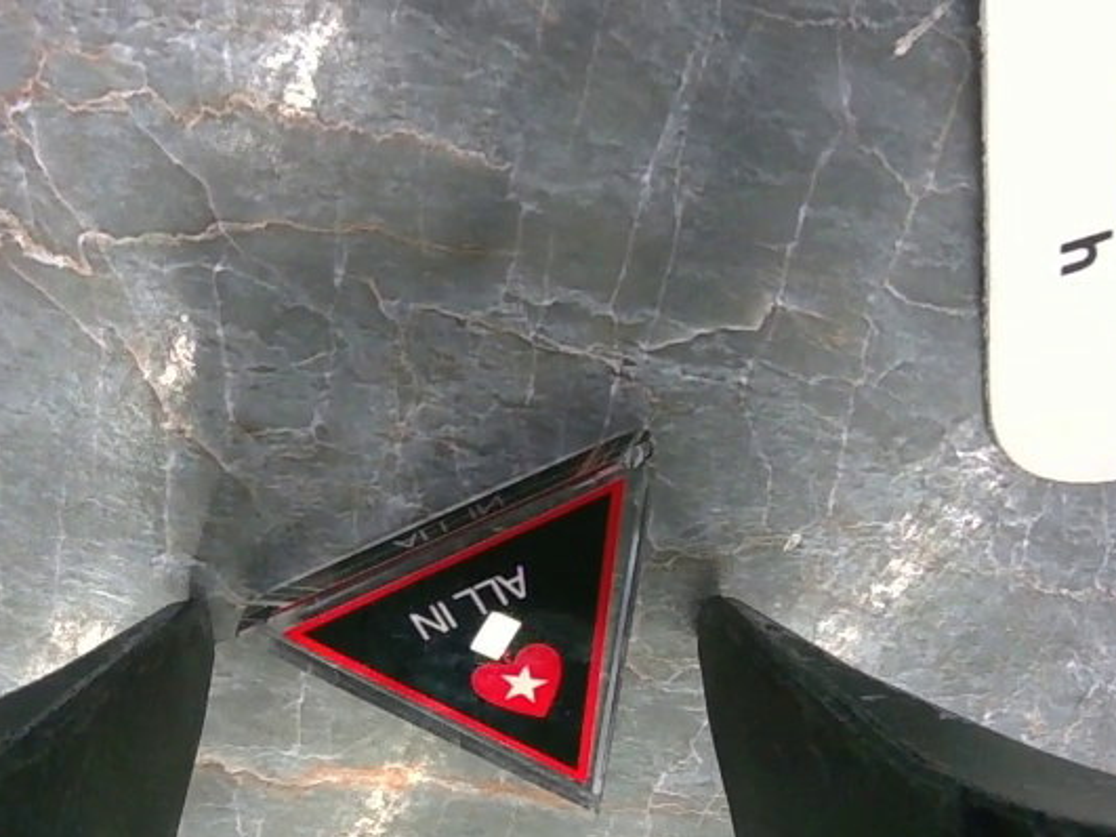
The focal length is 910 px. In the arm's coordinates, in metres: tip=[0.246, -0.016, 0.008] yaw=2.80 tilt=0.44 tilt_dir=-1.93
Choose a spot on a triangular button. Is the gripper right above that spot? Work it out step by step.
Triangular button: pixel (467, 625)
Where the gripper would land: (454, 621)
Gap right in the image ≈ 0.001 m
Gap up in the image ≈ 0.003 m
Image right, in the arm's axes = (cos(yaw), sin(yaw)) = (cos(2.80), sin(2.80)) = (-0.942, 0.335)
Image up, in the arm's axes = (-sin(yaw), cos(yaw)) = (-0.335, -0.942)
Move = gap right · image right + gap up · image up = 0.001 · (-0.942, 0.335) + 0.003 · (-0.335, -0.942) = (-0.002, -0.002) m
New position = tip + move = (0.246, -0.016) + (-0.002, -0.002) = (0.244, -0.018) m
Distance to move = √((-0.002)² + (-0.002)²) = 0.003 m
Lined up (within 0.02 m)? 0.003 < 0.02, so yes
